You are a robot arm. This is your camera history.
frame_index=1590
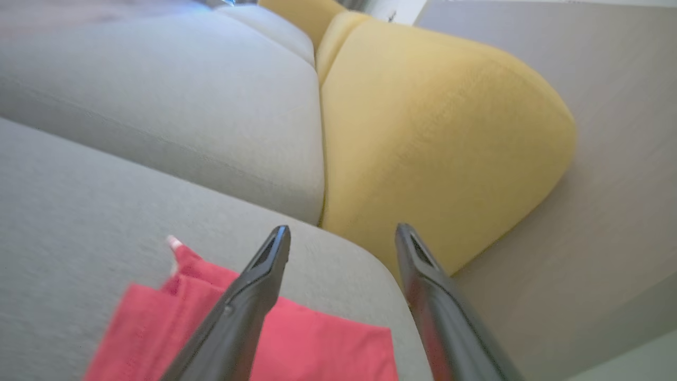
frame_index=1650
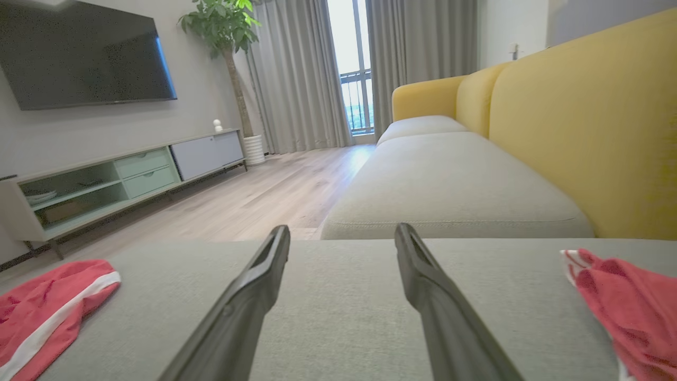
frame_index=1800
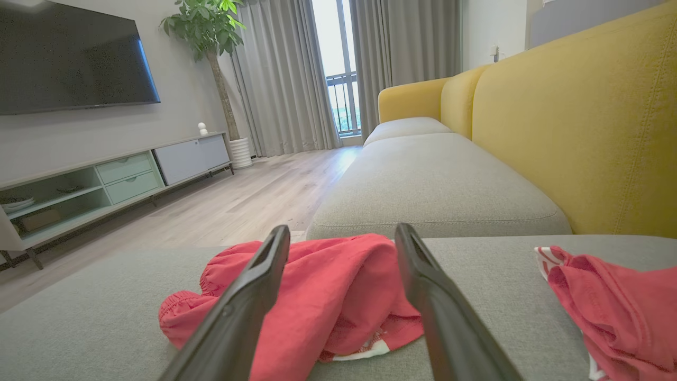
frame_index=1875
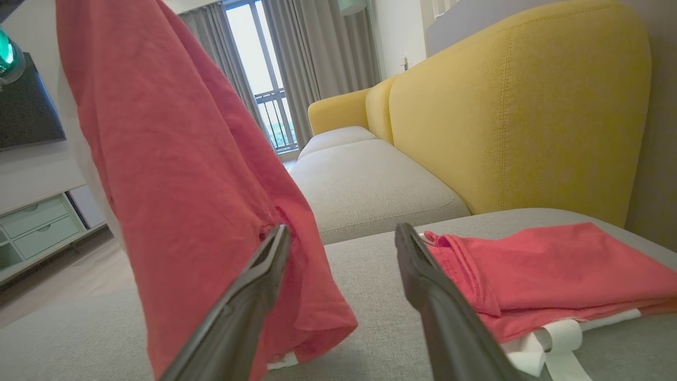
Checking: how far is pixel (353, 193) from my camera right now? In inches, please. The depth is 26.5 inches.
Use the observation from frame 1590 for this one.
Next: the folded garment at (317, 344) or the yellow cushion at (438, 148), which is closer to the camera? The folded garment, I think.
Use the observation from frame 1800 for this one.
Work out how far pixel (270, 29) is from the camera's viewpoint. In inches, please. Somewhere near 129.8 inches.
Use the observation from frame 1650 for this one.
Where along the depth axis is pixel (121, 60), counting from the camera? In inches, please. It's roughly 78.0 inches from the lens.
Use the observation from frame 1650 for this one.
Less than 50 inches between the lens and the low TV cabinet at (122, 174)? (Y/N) N
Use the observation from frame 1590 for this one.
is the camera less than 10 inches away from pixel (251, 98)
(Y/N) N
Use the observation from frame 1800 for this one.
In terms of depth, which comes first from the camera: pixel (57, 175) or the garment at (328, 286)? The closer one is the garment at (328, 286).
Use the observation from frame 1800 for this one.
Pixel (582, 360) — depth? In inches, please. I'd say 7.3 inches.
